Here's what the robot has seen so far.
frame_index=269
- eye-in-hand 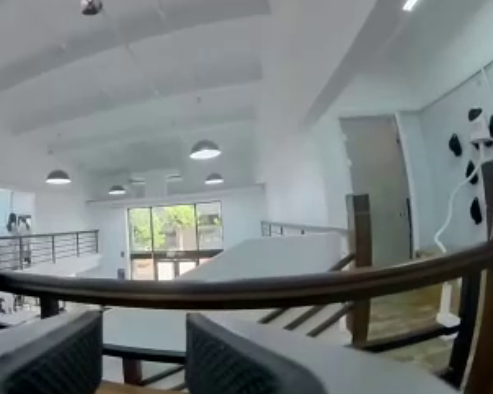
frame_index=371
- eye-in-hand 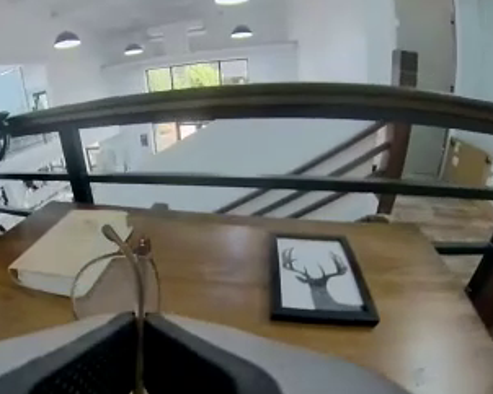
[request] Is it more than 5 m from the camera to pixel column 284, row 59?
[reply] Yes
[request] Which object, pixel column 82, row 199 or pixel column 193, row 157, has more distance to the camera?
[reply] Pixel column 193, row 157
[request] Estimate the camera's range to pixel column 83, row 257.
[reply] 0.33 m
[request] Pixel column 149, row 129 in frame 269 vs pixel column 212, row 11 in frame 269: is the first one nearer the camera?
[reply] No
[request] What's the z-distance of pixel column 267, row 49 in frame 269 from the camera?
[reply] 3.35 m
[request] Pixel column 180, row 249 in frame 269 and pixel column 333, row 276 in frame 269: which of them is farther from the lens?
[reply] Pixel column 180, row 249 in frame 269
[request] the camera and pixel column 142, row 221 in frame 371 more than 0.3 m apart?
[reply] Yes
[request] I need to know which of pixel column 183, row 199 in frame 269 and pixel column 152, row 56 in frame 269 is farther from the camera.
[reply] Pixel column 183, row 199 in frame 269
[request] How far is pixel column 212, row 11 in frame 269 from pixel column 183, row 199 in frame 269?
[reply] 3.92 m
